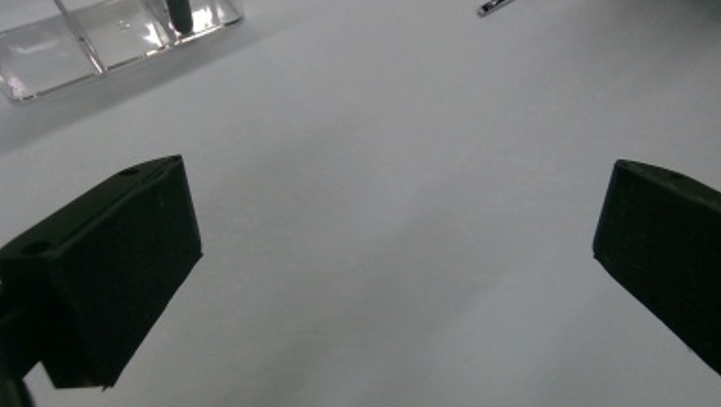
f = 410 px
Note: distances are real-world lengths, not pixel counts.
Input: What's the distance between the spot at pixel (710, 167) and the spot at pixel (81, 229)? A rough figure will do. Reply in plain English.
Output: Estimated: 27 centimetres.
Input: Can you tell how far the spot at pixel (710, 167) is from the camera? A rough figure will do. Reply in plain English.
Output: It's 21 centimetres away.
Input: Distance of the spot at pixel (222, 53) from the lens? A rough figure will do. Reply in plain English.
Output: It's 23 centimetres away.
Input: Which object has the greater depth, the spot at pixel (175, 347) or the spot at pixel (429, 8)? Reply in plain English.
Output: It would be the spot at pixel (429, 8).
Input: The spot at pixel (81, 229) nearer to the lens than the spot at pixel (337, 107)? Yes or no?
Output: Yes
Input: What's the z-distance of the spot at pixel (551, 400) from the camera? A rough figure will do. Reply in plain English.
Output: That's 15 centimetres.
